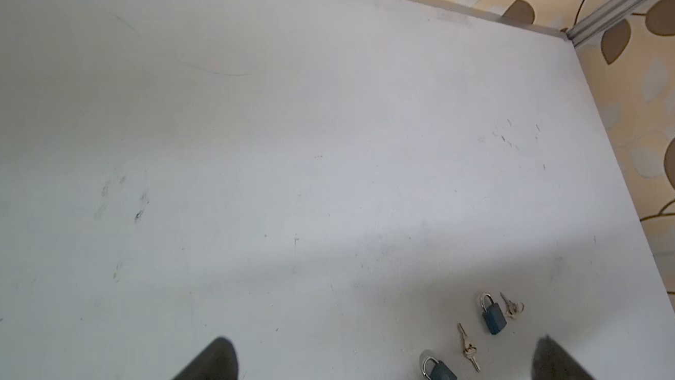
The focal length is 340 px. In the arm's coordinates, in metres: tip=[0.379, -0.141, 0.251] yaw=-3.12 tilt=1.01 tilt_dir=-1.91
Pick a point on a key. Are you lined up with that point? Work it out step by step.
Key: at (467, 346)
Going straight down, the gripper lands at: (239, 351)
Offset right in the image ≈ 0.240 m
Offset up in the image ≈ 0.001 m
Image right, in the arm's axes = (cos(yaw), sin(yaw)) = (cos(-3.12), sin(-3.12)) = (-1.000, -0.022)
Image up, in the arm's axes = (-sin(yaw), cos(yaw)) = (0.022, -1.000)
Move = offset right * image right + offset up * image up = 0.240 * (-1.000, -0.022) + 0.001 * (0.022, -1.000) = (-0.240, -0.006) m
New position = tip + move = (0.379, -0.141) + (-0.240, -0.006) = (0.139, -0.147) m
Length of the move = sqrt((-0.240)^2 + (-0.006)^2) = 0.240 m
Lined up (within 0.02 m)? 0.240 >= 0.02, so no
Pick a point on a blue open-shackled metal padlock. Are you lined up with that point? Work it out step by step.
Blue open-shackled metal padlock: at (440, 376)
Going straight down, the gripper lands at: (239, 351)
Offset right in the image ≈ 0.194 m
Offset up in the image ≈ -0.024 m
Image right, in the arm's axes = (cos(yaw), sin(yaw)) = (cos(-3.12), sin(-3.12)) = (-1.000, -0.022)
Image up, in the arm's axes = (-sin(yaw), cos(yaw)) = (0.022, -1.000)
Move = offset right * image right + offset up * image up = 0.194 * (-1.000, -0.022) + (-0.024) * (0.022, -1.000) = (-0.195, 0.020) m
New position = tip + move = (0.379, -0.141) + (-0.195, 0.020) = (0.184, -0.121) m
Length of the move = sqrt((-0.195)^2 + 0.020^2) = 0.196 m
Lined up (within 0.02 m)? 0.196 >= 0.02, so no
